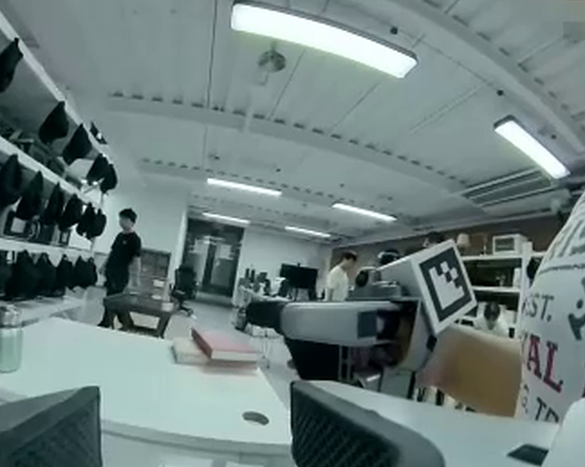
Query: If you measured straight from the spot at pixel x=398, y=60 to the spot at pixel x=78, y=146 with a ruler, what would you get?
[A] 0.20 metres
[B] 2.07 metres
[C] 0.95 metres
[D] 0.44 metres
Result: [B] 2.07 metres
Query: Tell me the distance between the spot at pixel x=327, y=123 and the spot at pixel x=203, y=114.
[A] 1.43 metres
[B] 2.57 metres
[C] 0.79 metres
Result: [A] 1.43 metres
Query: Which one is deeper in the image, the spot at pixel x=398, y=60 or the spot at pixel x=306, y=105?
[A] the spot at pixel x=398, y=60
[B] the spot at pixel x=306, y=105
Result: [B] the spot at pixel x=306, y=105
